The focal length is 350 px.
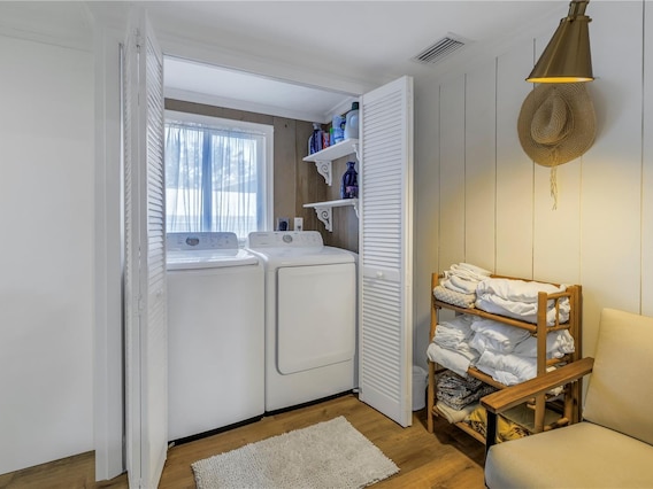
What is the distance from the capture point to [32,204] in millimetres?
1702

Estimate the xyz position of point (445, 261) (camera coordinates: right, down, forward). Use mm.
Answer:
(779, 109, 2296)

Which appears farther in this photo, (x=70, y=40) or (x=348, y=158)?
(x=348, y=158)

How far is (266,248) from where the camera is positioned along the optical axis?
2713mm

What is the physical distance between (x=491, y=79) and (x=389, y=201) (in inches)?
34.4

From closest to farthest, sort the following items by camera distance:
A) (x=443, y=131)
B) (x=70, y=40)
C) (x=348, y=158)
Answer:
(x=70, y=40)
(x=443, y=131)
(x=348, y=158)

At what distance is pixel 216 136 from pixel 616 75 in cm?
246

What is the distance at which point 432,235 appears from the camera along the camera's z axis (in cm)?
239

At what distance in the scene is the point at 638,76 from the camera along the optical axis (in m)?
1.39

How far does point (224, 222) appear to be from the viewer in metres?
2.82

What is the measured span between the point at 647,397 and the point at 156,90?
2.29 metres

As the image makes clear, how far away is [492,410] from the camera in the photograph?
4.04 feet

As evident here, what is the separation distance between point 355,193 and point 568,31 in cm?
154

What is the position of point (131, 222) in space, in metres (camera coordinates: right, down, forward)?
(-0.75, -0.09, 1.35)

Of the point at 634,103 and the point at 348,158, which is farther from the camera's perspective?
the point at 348,158

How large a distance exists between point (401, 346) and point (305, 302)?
0.64m

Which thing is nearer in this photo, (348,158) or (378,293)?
(378,293)

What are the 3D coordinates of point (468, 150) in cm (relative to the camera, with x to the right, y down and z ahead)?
(85, -56, 211)

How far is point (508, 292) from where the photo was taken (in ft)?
5.08

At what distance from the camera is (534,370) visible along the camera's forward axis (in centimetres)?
148

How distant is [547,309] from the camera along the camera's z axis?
57.5 inches

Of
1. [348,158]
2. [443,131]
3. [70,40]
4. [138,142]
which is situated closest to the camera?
[138,142]

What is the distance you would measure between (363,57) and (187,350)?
1.96 m
